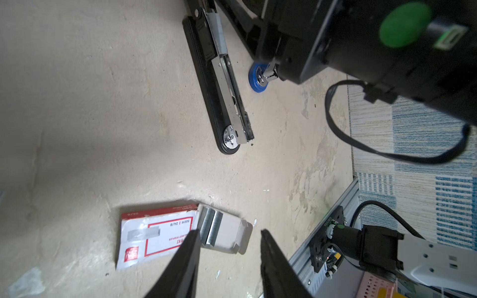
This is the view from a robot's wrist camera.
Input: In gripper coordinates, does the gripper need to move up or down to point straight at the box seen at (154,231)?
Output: down
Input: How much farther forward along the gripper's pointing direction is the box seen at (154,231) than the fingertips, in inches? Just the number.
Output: 1.6
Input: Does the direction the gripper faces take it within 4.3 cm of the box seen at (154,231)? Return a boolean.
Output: False
